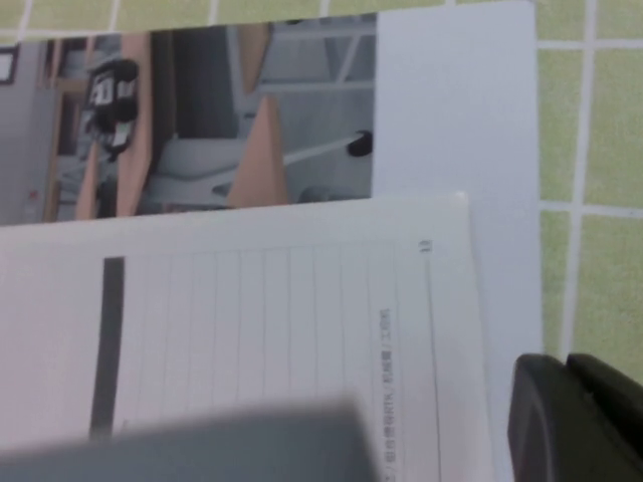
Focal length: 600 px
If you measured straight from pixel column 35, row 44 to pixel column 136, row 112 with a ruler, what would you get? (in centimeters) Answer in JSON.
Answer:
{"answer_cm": 6.8}
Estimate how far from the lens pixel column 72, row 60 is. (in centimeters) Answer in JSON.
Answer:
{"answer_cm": 25.5}
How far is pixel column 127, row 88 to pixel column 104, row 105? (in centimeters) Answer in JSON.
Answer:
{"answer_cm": 1.1}
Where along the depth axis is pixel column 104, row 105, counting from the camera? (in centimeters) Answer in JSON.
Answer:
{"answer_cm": 24.4}
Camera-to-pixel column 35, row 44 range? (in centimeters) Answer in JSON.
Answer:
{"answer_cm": 26.5}
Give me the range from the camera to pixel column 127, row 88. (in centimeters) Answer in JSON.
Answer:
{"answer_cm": 24.3}
